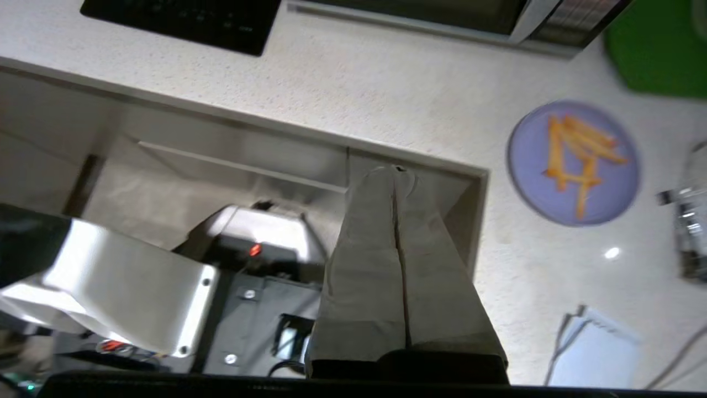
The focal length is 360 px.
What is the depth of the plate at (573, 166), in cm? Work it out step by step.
Actual size ≈ 20.3 cm
Edge pixels: (569, 101), (578, 225)
Size in the image = √((578 - 569)² + (225 - 101)²) = 124 px
Distance = focal length · actual size / size in the image = 360 · 20.3 / 124 = 58.9 cm
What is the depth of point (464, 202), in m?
0.62
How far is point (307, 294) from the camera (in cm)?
51.6
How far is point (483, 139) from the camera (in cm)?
56.0
